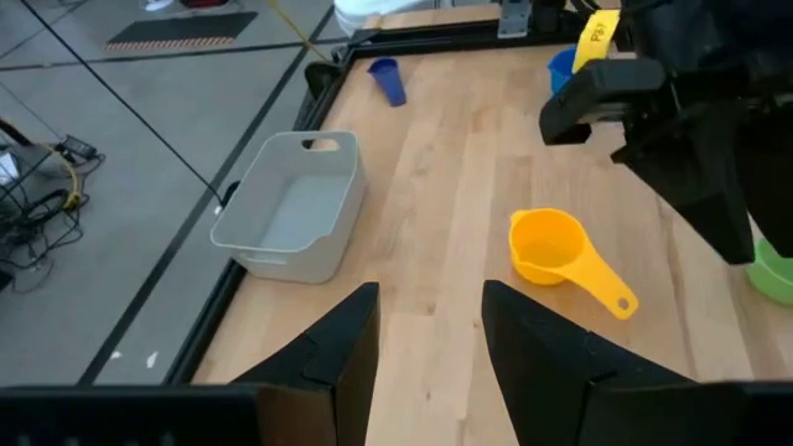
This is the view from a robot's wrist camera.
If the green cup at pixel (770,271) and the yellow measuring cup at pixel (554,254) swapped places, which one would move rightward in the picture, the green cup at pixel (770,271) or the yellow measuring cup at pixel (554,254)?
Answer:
the yellow measuring cup
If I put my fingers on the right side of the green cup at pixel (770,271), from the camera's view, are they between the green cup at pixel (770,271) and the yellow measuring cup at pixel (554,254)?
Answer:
no
